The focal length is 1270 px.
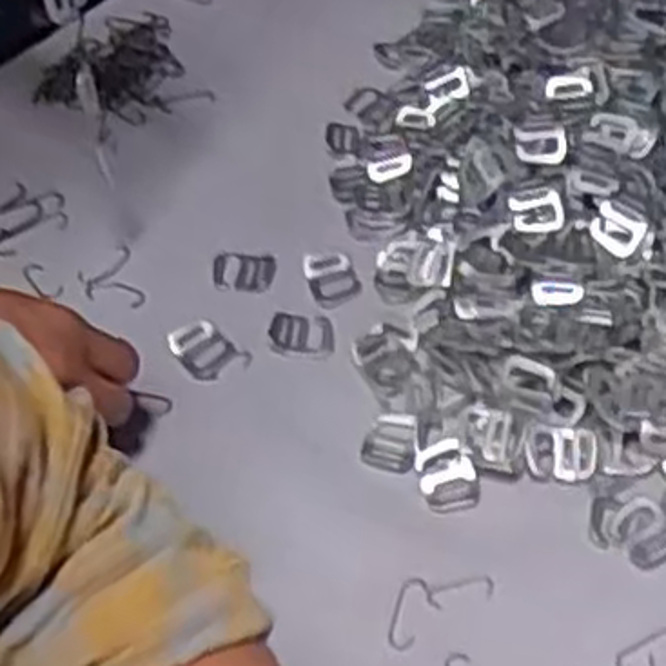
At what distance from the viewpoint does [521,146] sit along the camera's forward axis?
0.668 m

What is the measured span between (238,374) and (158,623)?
285 mm

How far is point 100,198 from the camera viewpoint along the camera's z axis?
713mm

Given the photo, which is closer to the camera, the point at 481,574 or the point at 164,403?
the point at 481,574

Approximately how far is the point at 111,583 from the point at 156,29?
0.525m

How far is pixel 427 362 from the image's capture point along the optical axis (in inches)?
24.45

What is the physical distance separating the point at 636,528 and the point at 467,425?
0.302ft

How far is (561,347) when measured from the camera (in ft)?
1.957

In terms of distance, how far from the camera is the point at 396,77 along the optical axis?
0.766 meters

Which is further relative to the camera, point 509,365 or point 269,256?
point 269,256

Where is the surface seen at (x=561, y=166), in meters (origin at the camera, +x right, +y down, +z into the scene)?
(0.119, -0.086, 0.659)

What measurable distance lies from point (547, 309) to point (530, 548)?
0.118 metres

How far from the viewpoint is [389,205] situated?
69.8 cm

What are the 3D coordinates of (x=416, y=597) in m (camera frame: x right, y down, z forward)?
(0.036, 0.116, 0.548)

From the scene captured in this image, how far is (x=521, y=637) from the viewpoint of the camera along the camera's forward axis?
0.532 m

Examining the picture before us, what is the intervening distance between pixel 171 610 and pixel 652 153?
41.0 centimetres

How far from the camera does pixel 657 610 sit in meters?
0.537

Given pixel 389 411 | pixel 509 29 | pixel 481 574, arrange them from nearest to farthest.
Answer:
pixel 481 574 → pixel 389 411 → pixel 509 29

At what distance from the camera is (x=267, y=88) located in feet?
2.529

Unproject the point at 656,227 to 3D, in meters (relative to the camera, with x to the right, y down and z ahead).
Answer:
(0.164, -0.053, 0.642)

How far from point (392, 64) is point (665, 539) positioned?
0.352 metres

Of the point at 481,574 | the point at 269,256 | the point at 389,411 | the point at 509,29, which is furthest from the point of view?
the point at 509,29

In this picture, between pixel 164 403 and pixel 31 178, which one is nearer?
pixel 164 403
